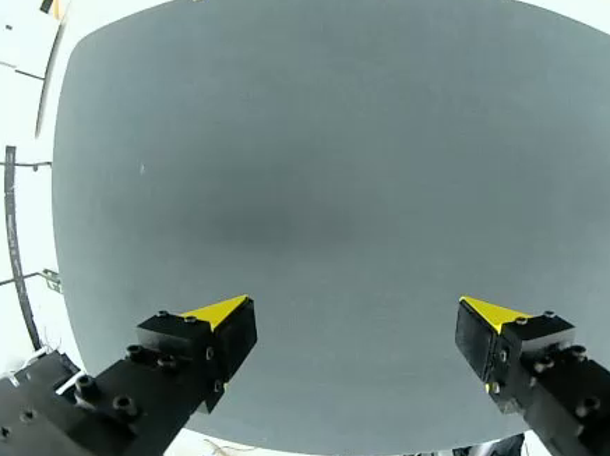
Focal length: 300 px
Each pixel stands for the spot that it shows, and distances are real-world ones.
Tell me how far it is between point (479,42) and point (388,449). -> roughly 58.6 cm
how far between point (356,338) and point (289,318) -> roughly 8.2 cm
Estimate how far from the lens point (479,42) is. -> roughly 25.8 cm
please estimate depth for point (356,338) -> roughly 33.0 cm
